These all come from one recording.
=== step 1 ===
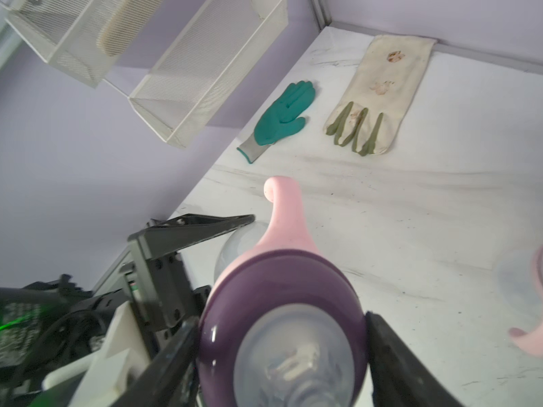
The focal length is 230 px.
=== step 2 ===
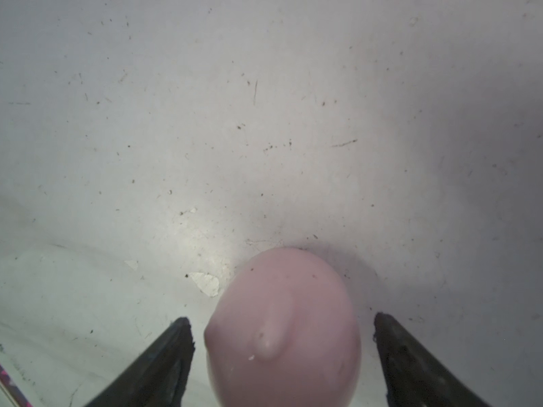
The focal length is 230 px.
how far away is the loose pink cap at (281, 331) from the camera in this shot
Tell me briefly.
Roughly 7.5 cm.

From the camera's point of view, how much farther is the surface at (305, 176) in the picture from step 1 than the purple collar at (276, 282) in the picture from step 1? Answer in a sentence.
The surface at (305, 176) in the picture from step 1 is 38.9 cm farther back.

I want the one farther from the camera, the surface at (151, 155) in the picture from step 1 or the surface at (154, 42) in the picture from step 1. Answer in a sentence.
The farther one is the surface at (151, 155) in the picture from step 1.

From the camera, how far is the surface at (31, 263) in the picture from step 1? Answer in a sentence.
That's 56.2 cm.

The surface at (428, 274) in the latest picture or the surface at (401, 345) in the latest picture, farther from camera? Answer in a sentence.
The surface at (428, 274) in the latest picture is the farther one.

